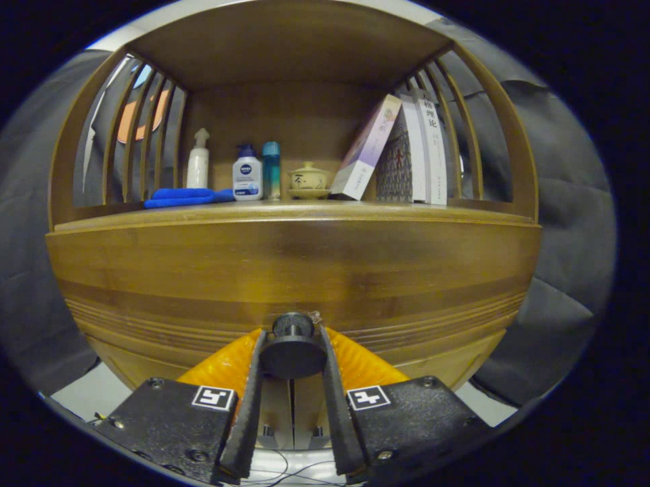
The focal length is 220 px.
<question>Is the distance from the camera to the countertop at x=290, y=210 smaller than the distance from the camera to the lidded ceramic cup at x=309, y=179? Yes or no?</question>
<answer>Yes.</answer>
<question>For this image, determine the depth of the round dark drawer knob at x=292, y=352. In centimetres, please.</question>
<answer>9.6 cm or so.</answer>
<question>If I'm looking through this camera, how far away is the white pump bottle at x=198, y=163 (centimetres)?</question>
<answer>Looks like 36.5 cm.</answer>
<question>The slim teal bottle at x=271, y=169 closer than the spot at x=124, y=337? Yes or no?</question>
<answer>No.</answer>
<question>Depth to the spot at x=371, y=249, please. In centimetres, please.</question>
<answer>13.0 cm, roughly.</answer>
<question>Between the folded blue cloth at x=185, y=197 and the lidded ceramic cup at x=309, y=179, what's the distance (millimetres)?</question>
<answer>Just about 220 mm.</answer>
